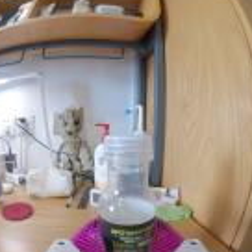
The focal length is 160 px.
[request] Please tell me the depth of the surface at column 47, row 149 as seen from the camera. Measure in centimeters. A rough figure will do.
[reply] 61cm.
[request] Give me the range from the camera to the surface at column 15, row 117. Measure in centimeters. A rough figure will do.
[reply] 57cm.
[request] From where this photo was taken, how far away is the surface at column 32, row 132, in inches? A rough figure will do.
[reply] 23in.
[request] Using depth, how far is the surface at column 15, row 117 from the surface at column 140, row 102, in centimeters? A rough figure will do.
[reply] 53cm.
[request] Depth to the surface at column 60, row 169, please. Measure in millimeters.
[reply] 436mm.
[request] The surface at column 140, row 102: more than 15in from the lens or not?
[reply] Yes.
